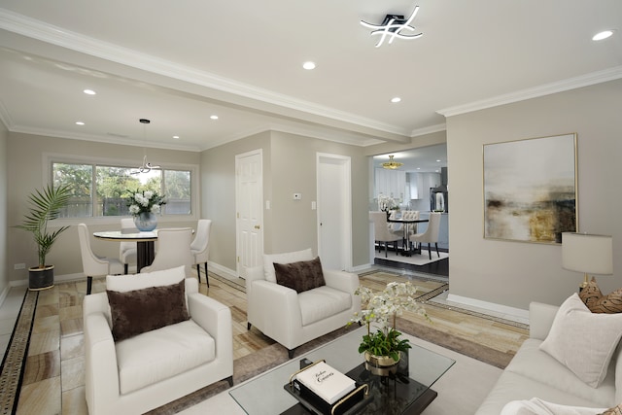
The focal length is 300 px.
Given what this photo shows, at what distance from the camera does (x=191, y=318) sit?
7.91ft

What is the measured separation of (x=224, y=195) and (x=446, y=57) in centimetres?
434

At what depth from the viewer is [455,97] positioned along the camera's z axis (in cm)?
357

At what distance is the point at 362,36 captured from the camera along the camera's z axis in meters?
2.26

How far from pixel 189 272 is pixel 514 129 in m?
4.40

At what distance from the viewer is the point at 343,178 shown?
568cm

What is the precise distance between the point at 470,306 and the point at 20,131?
23.1 ft

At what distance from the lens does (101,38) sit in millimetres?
2242

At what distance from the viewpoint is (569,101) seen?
10.4 ft

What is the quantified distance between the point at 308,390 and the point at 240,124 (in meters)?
3.98

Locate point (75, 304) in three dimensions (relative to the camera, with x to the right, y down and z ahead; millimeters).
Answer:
(-3058, 1261, 3936)

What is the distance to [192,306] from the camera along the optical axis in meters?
2.41

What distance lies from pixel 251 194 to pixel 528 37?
3911mm

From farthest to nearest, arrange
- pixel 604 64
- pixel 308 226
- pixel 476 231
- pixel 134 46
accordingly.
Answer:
pixel 308 226 > pixel 476 231 > pixel 604 64 > pixel 134 46

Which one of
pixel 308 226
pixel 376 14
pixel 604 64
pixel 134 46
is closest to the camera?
pixel 376 14

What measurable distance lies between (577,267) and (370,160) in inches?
164

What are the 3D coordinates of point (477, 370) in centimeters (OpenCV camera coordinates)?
(130, 128, 238)

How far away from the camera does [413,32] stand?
7.27 feet

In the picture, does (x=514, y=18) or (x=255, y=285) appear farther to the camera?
(x=255, y=285)

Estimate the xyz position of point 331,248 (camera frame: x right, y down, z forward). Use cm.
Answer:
(38, 74, 548)

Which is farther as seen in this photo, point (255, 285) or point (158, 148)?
point (158, 148)

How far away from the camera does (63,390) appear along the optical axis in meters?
2.16
